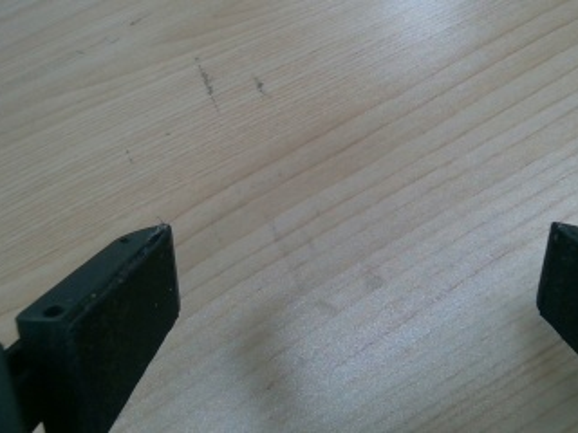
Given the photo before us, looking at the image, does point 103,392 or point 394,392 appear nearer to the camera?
point 103,392

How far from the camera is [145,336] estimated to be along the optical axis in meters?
0.08

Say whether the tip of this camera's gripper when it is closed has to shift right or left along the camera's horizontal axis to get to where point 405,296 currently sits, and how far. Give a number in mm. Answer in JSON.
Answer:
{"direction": "right", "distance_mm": 19}

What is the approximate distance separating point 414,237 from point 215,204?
0.07m

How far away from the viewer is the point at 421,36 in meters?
0.17

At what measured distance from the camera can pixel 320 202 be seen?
0.14m

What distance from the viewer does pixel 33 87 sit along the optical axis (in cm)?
21.6

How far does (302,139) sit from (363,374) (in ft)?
0.30

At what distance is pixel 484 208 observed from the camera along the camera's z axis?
12.7 cm

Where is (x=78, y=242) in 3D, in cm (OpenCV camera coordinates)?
(-8.4, 1.0, 16.1)

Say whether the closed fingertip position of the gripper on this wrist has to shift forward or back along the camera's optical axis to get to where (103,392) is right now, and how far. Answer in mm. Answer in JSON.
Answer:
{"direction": "back", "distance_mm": 42}

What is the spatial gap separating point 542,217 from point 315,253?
7.5 cm

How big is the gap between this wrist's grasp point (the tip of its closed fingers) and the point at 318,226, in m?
0.03

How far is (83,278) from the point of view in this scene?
73 mm

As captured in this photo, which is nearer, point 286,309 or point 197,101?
point 286,309

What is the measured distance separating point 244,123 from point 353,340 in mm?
100

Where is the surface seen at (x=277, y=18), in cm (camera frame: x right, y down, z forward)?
(-0.6, -9.8, 19.5)

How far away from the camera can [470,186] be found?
13.2 cm

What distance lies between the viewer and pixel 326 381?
11.5 cm

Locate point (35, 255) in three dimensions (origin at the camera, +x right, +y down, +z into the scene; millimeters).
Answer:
(-102, 16, 164)

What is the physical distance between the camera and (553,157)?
0.13 metres

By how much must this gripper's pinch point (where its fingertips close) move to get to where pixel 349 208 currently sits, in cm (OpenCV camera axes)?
(0.5, -1.0, 2.7)

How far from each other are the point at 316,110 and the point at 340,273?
0.235 ft

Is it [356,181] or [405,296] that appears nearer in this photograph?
[405,296]

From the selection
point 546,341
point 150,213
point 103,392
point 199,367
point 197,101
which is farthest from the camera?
point 197,101

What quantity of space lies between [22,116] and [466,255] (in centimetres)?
21.9

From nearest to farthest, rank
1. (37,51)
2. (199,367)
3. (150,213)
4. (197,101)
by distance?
1. (199,367)
2. (150,213)
3. (197,101)
4. (37,51)
